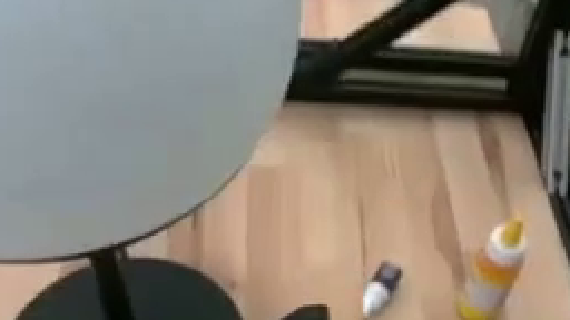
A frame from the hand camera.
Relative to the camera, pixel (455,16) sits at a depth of 32.2 inches.
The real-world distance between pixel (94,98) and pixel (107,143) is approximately 0.6 inches.
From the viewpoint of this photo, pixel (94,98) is 10.3 inches away.
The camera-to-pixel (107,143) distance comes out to 10.6 inches.
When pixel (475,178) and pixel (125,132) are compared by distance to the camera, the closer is pixel (125,132).
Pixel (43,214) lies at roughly 10.7 inches from the camera.
